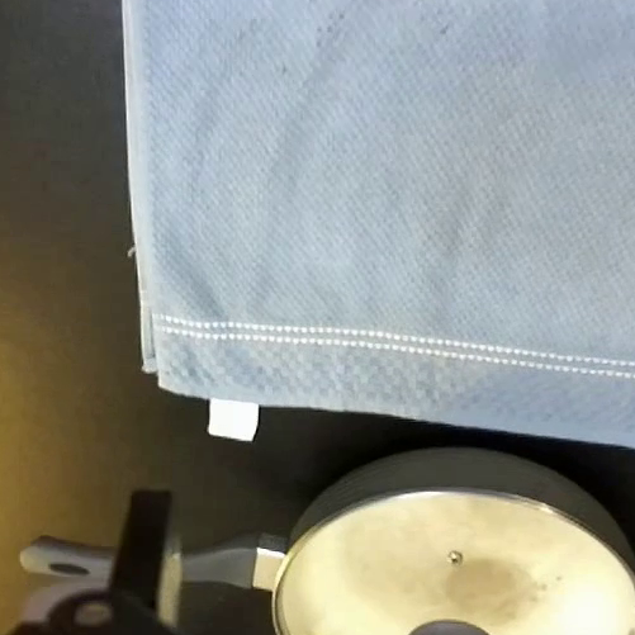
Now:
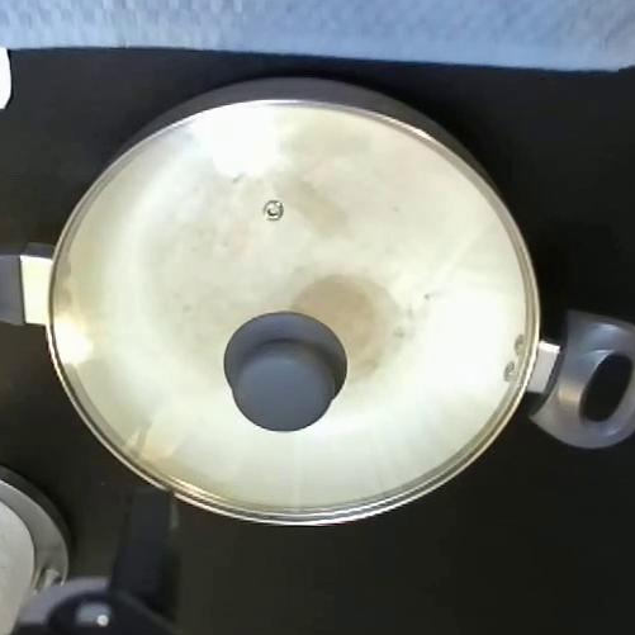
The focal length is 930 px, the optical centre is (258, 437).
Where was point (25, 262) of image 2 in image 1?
[260, 552]
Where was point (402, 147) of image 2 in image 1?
[555, 525]
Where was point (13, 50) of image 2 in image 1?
[264, 406]
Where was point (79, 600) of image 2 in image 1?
on the gripper
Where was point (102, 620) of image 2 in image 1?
on the gripper
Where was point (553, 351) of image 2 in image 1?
out of view
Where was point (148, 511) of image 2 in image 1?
on the gripper
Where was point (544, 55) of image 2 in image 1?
out of view
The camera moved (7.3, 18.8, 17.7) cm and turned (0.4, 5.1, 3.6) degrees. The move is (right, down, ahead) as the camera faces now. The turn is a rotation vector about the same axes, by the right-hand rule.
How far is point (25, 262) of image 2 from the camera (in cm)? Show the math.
In image 1: (260, 552)
Lens distortion: small
Corrected for the turn = (260, 552) rotated by (-0.4, -5.1, -3.6) degrees = (185, 561)
Disparity in y = 561 - 262 = 299 px
Pixels from centre = 561 - 437 = 124 px
Depth = (focal length * move down - pixels from centre * move ahead) / disparity = (930 * 18.8 - 124 * 17.7) / 299 = (17484 - 2194.8) / 299 = 15289.2 / 299 = 51.1 cm
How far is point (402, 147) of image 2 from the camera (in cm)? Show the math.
In image 1: (555, 525)
Lens distortion: small
Corrected for the turn = (555, 525) rotated by (-0.4, -5.1, -3.6) degrees = (471, 514)
Disparity in y = 514 - 147 = 367 px
Pixels from centre = 514 - 437 = 77 px
Depth = (focal length * move down - pixels from centre * move ahead) / disparity = (930 * 18.8 - 77 * 17.7) / 367 = (17484 - 1362.9) / 367 = 16121.1 / 367 = 43.9 cm
